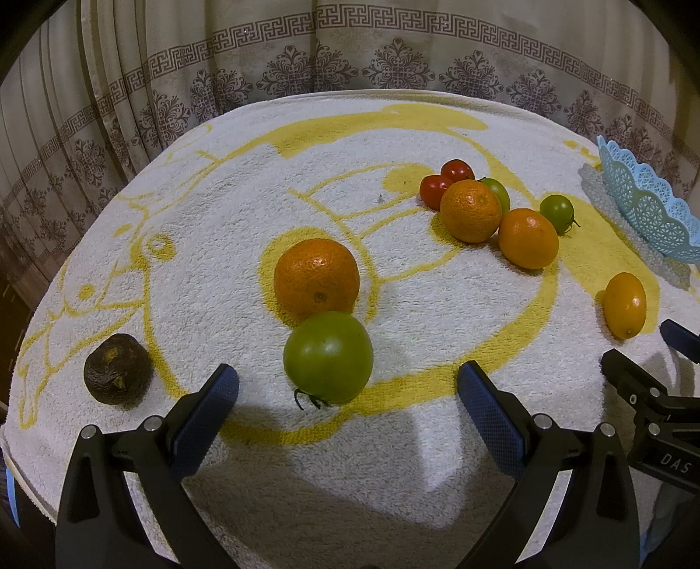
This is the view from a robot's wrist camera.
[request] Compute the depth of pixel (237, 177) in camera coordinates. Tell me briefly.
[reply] Depth: 21.0 centimetres.
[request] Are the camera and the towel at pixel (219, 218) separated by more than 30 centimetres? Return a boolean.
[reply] False
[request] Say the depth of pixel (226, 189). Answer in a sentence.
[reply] Pixel (226, 189) sits about 20.2 centimetres away.
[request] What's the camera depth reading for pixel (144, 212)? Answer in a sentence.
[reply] That's 20.1 centimetres.
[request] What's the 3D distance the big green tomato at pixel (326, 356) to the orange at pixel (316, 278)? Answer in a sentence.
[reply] I get 3.2 centimetres.
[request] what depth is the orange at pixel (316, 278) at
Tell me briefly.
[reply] Depth: 10.6 centimetres.
